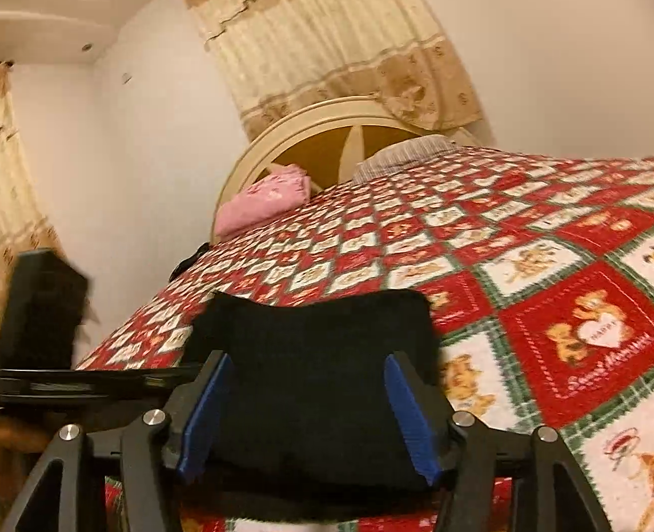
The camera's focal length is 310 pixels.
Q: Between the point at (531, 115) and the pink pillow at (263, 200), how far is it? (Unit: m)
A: about 1.84 metres
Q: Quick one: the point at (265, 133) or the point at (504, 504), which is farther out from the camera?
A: the point at (265, 133)
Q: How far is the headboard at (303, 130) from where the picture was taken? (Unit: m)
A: about 1.84 metres
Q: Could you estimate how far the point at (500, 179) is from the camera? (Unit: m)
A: about 0.64 metres
